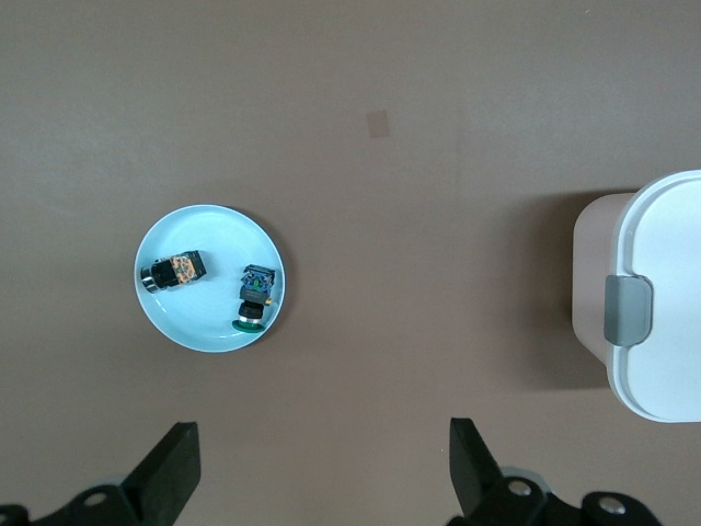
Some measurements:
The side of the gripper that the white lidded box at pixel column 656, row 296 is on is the right.
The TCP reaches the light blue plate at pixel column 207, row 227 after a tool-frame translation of 17 centimeters left, 8 centimeters up and 37 centimeters forward.
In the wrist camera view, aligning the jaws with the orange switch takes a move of 20 centimeters left and 3 centimeters up.
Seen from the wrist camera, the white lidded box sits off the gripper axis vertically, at 2 centimeters up.
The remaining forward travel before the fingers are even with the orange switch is 34 centimeters.
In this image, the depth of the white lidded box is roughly 37 centimeters.
